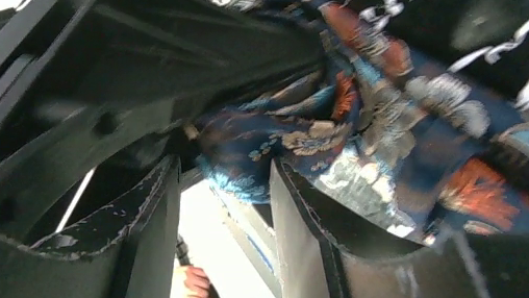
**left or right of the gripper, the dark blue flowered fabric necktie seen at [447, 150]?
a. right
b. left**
a. right

